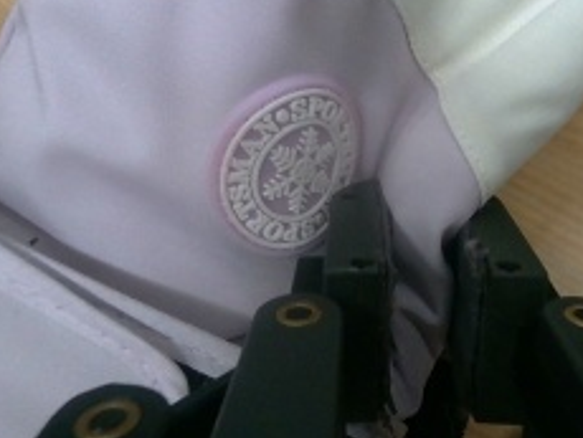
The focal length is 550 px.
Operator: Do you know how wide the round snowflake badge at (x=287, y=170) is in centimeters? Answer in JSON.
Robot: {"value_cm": 2.0}
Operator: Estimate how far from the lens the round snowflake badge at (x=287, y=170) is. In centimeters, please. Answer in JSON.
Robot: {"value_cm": 8.5}
